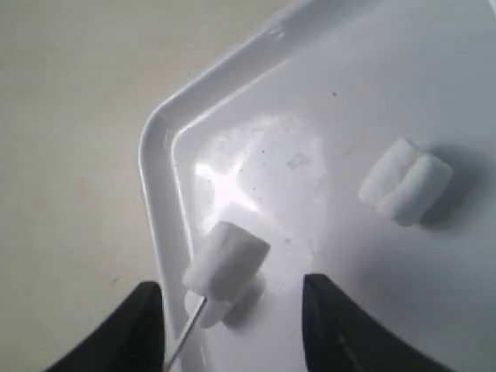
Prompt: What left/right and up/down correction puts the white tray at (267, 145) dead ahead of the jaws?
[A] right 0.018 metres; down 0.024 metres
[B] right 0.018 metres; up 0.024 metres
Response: [B] right 0.018 metres; up 0.024 metres

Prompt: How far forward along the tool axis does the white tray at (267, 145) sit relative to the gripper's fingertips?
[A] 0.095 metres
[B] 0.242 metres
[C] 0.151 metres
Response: [A] 0.095 metres

